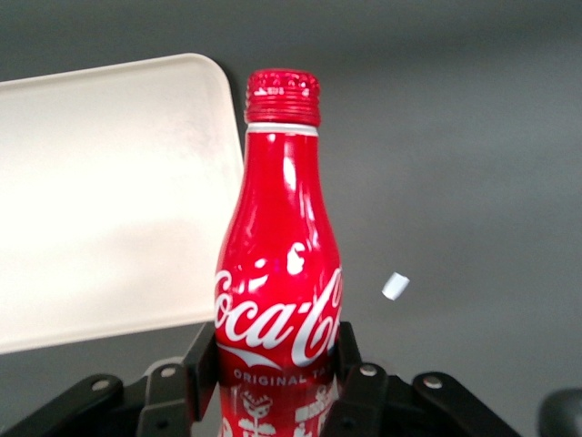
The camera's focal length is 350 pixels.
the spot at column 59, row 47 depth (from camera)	32.6 cm.
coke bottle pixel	column 277, row 264
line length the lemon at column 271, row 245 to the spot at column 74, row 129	No lemon visible.
